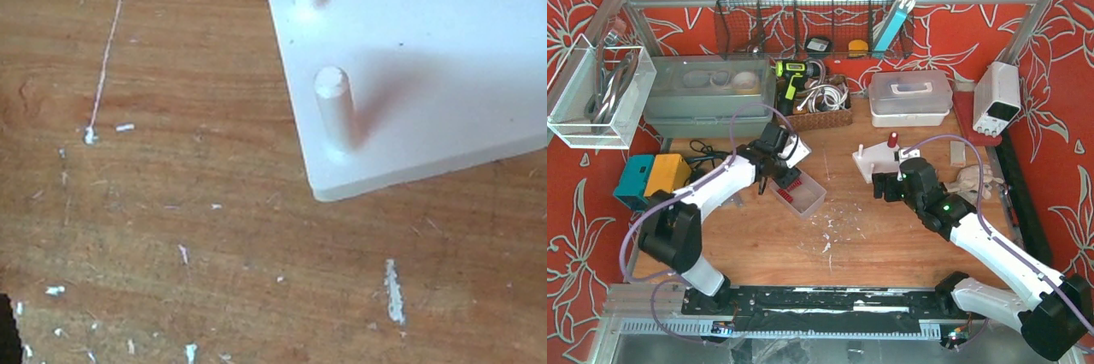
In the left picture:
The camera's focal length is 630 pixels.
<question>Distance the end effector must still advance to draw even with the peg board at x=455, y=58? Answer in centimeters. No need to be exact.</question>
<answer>Roughly 21cm</answer>
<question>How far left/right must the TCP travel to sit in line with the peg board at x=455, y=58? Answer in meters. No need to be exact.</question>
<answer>Right by 0.07m</answer>
